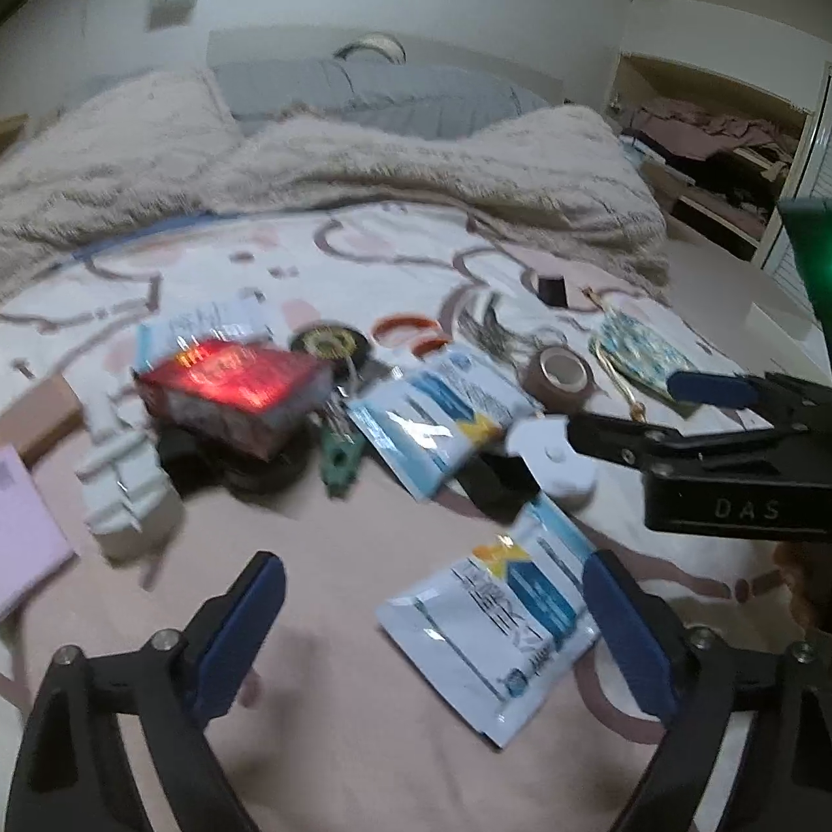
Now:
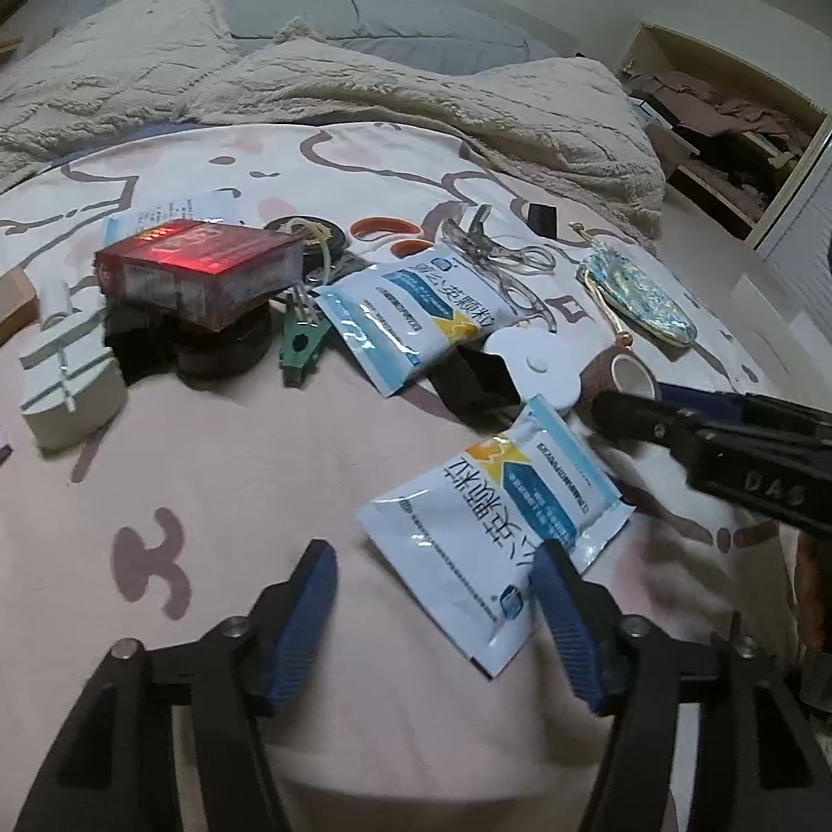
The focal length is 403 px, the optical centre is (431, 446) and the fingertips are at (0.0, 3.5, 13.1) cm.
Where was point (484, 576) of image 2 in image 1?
[491, 662]
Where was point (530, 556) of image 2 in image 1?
[532, 641]
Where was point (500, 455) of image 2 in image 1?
[503, 554]
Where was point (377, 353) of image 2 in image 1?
[408, 463]
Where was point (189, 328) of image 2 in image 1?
[237, 452]
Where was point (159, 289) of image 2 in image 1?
[205, 415]
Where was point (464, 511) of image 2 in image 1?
[471, 606]
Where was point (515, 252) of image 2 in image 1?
[528, 336]
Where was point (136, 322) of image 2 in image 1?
[186, 446]
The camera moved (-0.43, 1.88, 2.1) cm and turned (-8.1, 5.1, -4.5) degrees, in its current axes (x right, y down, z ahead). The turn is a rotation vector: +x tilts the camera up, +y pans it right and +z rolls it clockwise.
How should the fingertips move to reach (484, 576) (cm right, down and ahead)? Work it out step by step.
In image 1: (491, 662)
Lens distortion: too large to triangulate
Depth by eye ≈ 12.5 cm
Right of the camera ≈ 1.7 cm
Down from the camera ≈ 4.2 cm
Offset = (right, down, depth) − fingertips = (1.7, 4.2, 12.5) − (0.0, 3.5, 13.1) = (1.7, 0.7, -0.6) cm
Is that point where the fingertips would close? yes
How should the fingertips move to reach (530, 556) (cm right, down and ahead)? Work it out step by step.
In image 1: (532, 641)
Lens distortion: too large to triangulate
Depth by eye ≈ 13.1 cm
Right of the camera ≈ 3.4 cm
Down from the camera ≈ 3.7 cm
Offset = (right, down, depth) − fingertips = (3.4, 3.7, 13.1) − (0.0, 3.5, 13.1) = (3.4, 0.2, 0.0) cm
Is that point where the fingertips would close? maybe
